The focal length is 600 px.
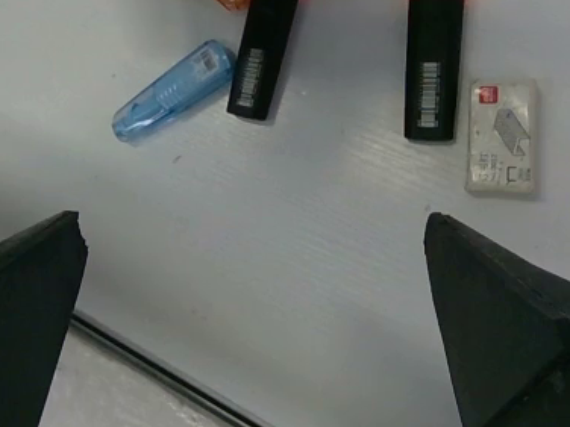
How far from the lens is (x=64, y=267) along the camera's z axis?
0.450ft

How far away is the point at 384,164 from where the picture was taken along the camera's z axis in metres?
0.307

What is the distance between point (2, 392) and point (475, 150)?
0.226 m

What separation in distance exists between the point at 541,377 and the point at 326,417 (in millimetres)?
241

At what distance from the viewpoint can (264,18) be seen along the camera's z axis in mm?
318

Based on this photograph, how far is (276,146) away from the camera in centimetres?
32.8

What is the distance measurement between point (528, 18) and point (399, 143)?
0.088 metres

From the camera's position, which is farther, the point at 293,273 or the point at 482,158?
the point at 293,273

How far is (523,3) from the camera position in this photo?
28.7cm

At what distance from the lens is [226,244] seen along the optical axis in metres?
0.336

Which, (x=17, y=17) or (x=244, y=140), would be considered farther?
(x=17, y=17)

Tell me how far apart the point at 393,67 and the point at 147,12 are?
0.524 feet

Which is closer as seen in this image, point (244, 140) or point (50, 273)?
point (50, 273)

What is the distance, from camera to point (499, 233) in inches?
11.34

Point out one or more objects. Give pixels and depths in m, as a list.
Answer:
- white eraser [502, 137]: 0.272 m
- orange-tipped highlighter [435, 35]: 0.287 m

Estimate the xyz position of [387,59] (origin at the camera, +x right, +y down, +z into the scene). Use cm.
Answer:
(5.4, -8.1, 30.9)

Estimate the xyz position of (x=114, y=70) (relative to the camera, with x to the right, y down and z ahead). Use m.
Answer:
(-0.108, -0.090, 0.366)

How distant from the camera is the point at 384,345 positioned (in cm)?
30.5
